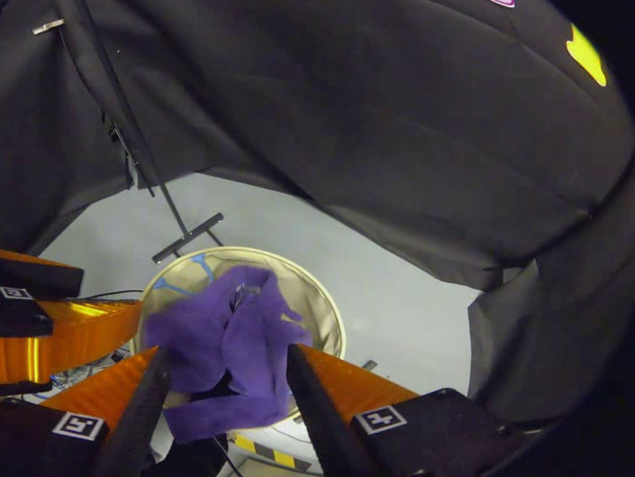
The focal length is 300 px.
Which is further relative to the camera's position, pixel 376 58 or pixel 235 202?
pixel 235 202

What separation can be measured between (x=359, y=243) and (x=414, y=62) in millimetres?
547

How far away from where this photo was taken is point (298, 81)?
0.55 m

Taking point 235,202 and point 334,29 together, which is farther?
point 235,202

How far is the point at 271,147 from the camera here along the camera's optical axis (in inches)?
29.29

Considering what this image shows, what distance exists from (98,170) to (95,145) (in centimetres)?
14.4

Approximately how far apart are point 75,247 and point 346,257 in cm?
112.6

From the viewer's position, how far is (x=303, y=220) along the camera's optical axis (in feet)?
2.87

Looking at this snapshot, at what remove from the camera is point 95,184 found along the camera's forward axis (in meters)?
0.93

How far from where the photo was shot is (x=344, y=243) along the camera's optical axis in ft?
2.71

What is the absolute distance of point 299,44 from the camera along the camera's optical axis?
18.16 inches

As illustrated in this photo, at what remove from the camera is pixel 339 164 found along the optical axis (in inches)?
28.05

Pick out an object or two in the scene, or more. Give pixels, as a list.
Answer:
- hamper [314,306]

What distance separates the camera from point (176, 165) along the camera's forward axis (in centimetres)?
95.9

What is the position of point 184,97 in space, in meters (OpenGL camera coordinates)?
(-0.346, 0.454, -0.658)

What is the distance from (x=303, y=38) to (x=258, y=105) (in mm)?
237

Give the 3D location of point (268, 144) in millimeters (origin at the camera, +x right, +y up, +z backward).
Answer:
(-121, 287, -737)

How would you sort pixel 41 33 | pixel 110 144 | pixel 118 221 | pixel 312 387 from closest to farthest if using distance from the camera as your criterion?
pixel 312 387 → pixel 41 33 → pixel 110 144 → pixel 118 221
